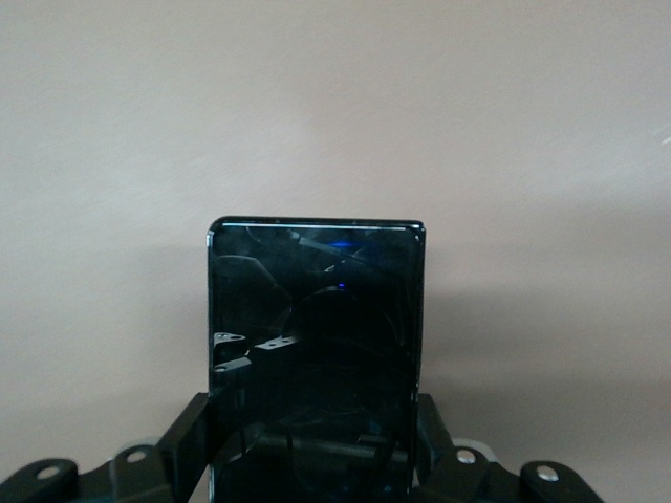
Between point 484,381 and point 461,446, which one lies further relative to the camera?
point 484,381

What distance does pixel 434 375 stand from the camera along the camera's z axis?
0.646 feet

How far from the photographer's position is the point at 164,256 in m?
0.184

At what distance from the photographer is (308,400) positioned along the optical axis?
0.134m

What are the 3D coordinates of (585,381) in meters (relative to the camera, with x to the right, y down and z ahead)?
(0.126, 0.064, 0.205)

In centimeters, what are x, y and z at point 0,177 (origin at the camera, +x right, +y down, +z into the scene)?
(-14.8, -3.4, 17.6)

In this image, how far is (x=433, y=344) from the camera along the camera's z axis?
0.196 metres

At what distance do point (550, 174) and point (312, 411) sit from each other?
0.528 feet

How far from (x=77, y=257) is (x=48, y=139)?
2.09 inches

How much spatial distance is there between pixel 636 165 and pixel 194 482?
0.245 metres

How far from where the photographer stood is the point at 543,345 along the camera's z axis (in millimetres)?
202

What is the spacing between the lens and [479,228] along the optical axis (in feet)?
0.649

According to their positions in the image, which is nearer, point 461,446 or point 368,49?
point 461,446

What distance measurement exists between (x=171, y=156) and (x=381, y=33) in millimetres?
114

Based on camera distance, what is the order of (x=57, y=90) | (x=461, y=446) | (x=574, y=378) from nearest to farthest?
1. (x=461, y=446)
2. (x=57, y=90)
3. (x=574, y=378)

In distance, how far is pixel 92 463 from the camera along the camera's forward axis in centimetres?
18.2

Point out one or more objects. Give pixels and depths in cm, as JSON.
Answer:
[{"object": "slab phone", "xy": [315, 346], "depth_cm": 13.2}]

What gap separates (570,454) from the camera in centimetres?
20.5
